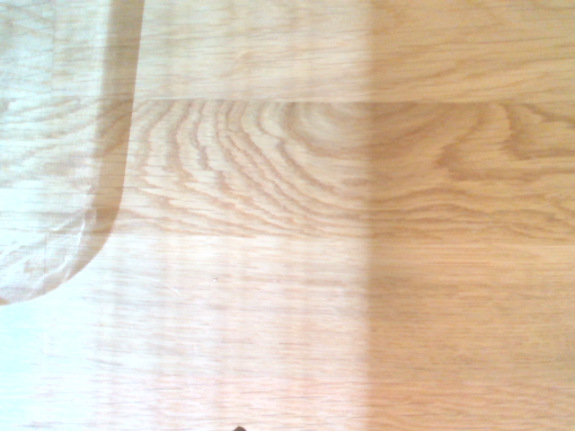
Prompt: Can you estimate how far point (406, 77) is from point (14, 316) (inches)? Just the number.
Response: 6.7

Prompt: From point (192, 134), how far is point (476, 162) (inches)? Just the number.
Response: 4.2

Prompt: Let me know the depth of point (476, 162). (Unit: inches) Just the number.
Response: 8.0

